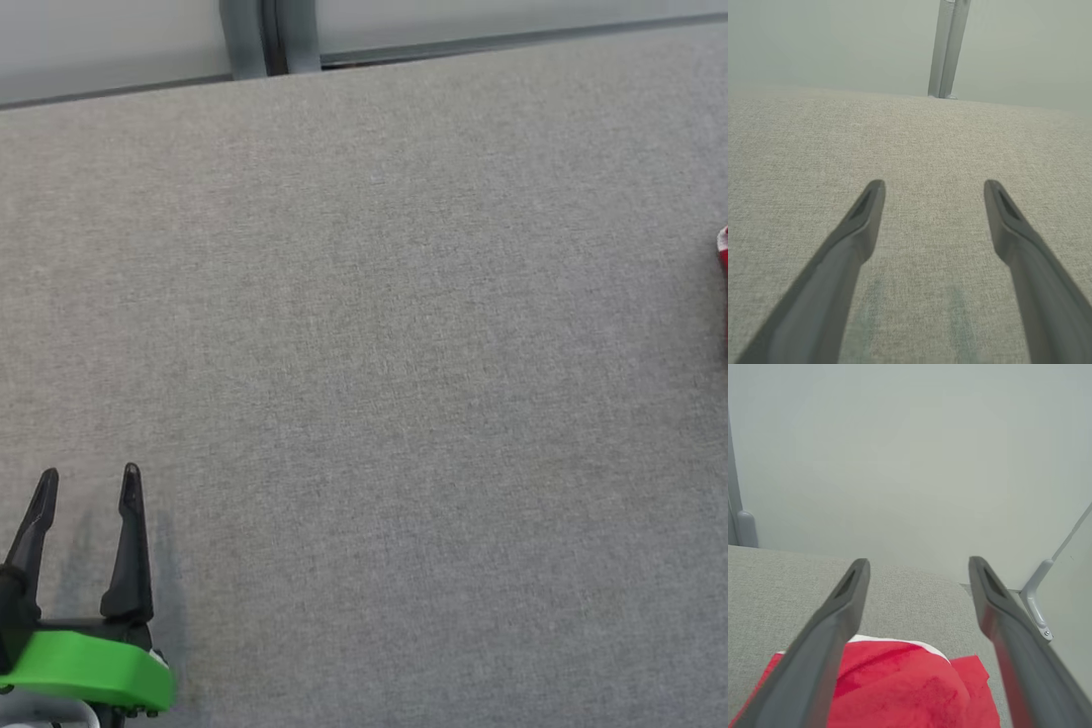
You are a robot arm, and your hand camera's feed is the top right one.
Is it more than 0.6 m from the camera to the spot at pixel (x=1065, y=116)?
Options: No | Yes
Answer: No
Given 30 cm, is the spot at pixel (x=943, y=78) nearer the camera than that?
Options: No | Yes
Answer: No
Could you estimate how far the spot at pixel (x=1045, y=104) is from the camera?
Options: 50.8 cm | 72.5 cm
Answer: 72.5 cm
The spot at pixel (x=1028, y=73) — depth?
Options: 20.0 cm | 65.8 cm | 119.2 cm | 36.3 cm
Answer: 65.8 cm
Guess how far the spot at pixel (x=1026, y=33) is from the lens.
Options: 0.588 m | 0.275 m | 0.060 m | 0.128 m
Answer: 0.588 m
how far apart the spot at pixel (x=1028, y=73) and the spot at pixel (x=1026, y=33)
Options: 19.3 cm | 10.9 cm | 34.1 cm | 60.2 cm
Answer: 10.9 cm
